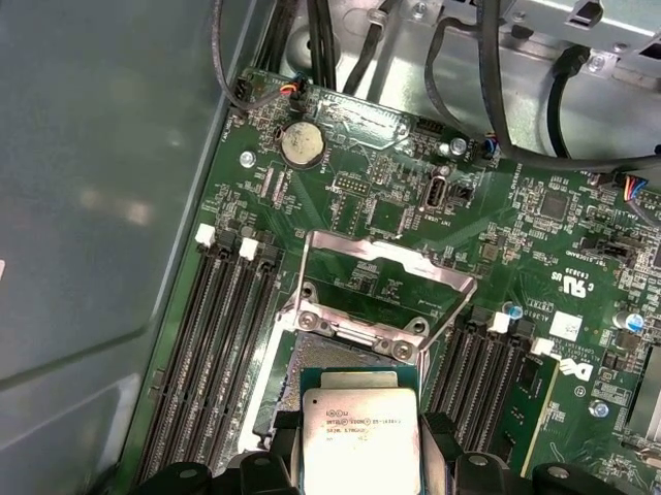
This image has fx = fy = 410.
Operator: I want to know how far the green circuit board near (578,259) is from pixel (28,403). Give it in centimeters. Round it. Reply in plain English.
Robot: The distance separating the green circuit board near (578,259) and pixel (28,403) is roughly 22 centimetres.
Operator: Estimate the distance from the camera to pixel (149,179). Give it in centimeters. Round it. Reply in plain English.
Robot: The distance from the camera to pixel (149,179) comes out to 15 centimetres.
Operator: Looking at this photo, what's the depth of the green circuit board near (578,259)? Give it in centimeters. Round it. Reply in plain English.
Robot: From where the picture was taken, the green circuit board near (578,259) is about 19 centimetres away.
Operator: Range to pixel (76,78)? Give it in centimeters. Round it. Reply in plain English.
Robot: The distance between the lens and pixel (76,78) is 10 centimetres.
